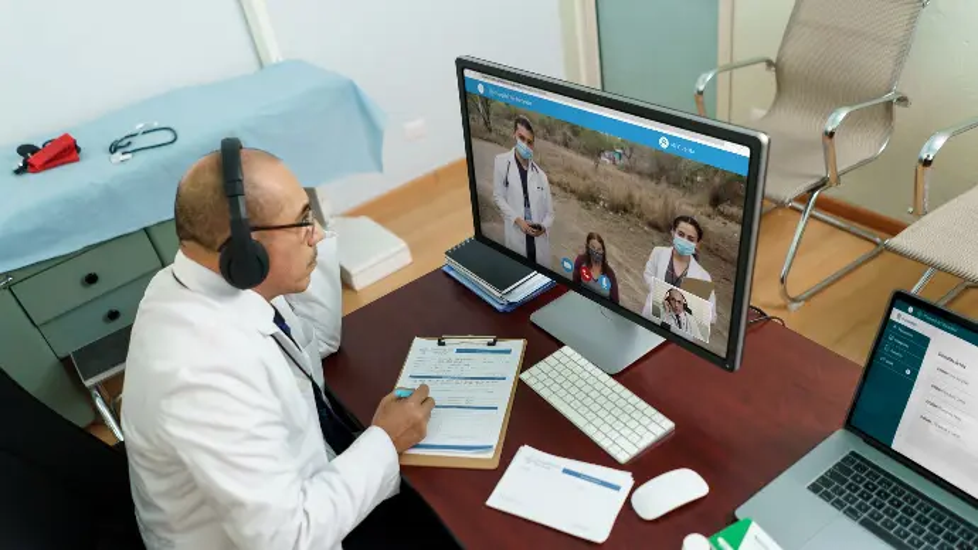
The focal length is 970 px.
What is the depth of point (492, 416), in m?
1.590
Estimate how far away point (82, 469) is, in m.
1.522
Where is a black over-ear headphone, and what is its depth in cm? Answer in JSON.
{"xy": [240, 243], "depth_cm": 139.2}
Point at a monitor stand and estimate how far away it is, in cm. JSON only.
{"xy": [596, 332], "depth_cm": 173.7}
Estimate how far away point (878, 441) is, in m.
1.393
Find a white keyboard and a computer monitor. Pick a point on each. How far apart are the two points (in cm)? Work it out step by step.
White keyboard: pixel (597, 404), depth ≈ 157.7 cm
Computer monitor: pixel (615, 211), depth ≈ 154.7 cm
Difference across the image ≈ 31.4 cm
Depth difference = 157.7 - 154.7 = 3.0 cm
Total distance = √(difference across the image² + depth difference²) = √(31.4² + 3.0²) = 31.5 cm
